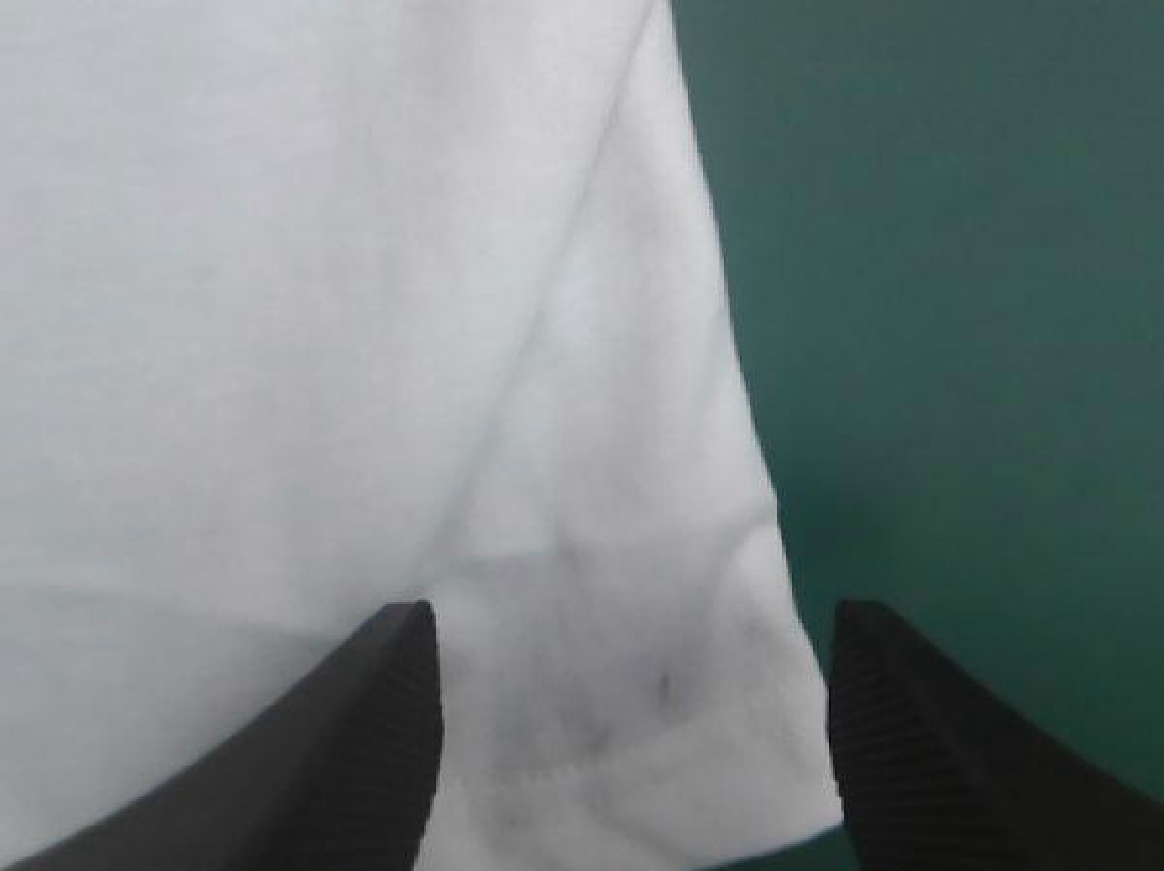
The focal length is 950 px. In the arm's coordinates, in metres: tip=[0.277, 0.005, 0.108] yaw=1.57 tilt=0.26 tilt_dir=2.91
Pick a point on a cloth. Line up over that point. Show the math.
Cloth: pixel (368, 328)
Spot straight below the gripper: (613, 599)
Gap right in the image: about -0.039 m
Gap up in the image: about 0.042 m
Image right, in the arm's axes = (cos(yaw), sin(yaw)) = (cos(1.57), sin(1.57)) = (0.001, 1.000)
Image up, in the arm's axes = (-sin(yaw), cos(yaw)) = (-1.000, 0.001)
Move = gap right * image right + gap up * image up = -0.039 * (0.001, 1.000) + 0.042 * (-1.000, 0.001) = (-0.042, -0.039) m
New position = tip + move = (0.277, 0.005) + (-0.042, -0.039) = (0.235, -0.034) m
Distance to move = sqrt((-0.042)^2 + (-0.039)^2) = 0.057 m
Lined up before the move (within 0.02 m)? 0.057 >= 0.02, so no
